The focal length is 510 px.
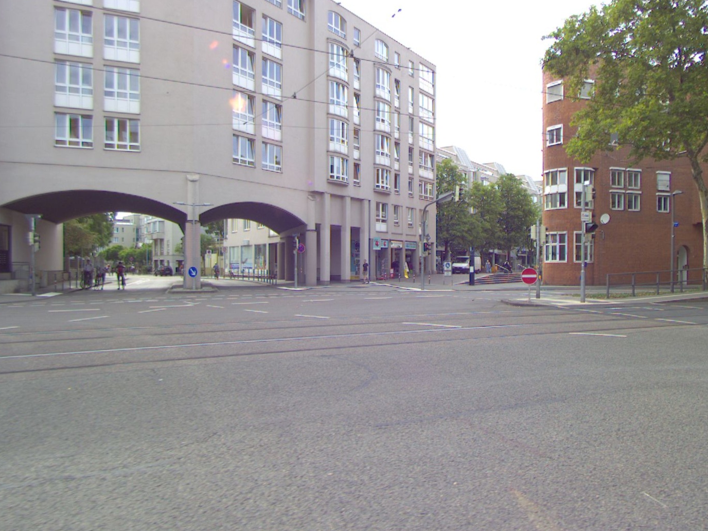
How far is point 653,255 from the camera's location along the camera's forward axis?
1659 inches

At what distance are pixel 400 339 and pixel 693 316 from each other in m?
8.86

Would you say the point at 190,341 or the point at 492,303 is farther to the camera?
the point at 492,303

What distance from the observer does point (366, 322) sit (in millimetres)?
11968

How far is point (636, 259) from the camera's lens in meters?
41.6

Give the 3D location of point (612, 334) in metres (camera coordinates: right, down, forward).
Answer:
(5.12, 1.32, 9.92)

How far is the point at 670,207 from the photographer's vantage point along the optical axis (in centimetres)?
4274

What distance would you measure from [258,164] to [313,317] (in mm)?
21953

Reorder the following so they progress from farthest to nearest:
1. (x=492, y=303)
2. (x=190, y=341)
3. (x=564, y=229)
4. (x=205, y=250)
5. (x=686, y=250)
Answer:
(x=205, y=250), (x=686, y=250), (x=564, y=229), (x=492, y=303), (x=190, y=341)

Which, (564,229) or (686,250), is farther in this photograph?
(686,250)

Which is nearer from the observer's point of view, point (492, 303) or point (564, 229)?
point (492, 303)

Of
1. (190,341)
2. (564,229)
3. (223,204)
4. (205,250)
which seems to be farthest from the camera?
(205,250)

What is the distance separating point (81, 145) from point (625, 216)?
39.5m

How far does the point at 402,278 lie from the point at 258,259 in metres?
19.4

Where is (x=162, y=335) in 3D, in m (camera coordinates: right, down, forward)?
(-3.77, 1.34, 10.11)

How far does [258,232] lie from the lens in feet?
173

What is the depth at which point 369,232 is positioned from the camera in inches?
1653

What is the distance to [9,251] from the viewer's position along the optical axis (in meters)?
29.1

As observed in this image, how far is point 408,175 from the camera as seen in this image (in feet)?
155

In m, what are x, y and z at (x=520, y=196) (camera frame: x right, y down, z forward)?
(24.82, -9.85, 74.91)

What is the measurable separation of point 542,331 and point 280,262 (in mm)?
39735

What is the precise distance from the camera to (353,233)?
1694 inches

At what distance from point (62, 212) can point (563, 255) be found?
124ft
